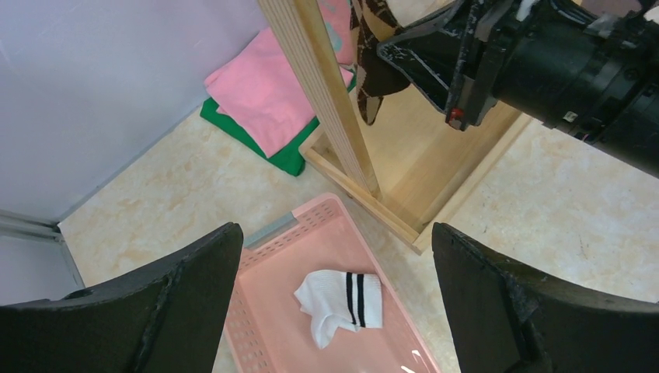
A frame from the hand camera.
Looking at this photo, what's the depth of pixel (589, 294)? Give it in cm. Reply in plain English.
The scene depth at pixel (589, 294) is 7.2 centimeters.

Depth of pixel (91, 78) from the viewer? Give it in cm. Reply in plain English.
The scene depth at pixel (91, 78) is 50.7 centimeters.

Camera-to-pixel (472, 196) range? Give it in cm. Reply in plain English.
Pixel (472, 196) appears at a camera distance of 49.2 centimeters.

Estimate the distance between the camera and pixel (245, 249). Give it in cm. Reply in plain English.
In camera coordinates, pixel (245, 249) has a depth of 45.7 centimeters.

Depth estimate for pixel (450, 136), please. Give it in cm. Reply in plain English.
The z-distance from the camera to pixel (450, 136) is 52.2 centimeters.

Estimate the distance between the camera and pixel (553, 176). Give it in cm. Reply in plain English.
The scene depth at pixel (553, 176) is 47.7 centimeters.

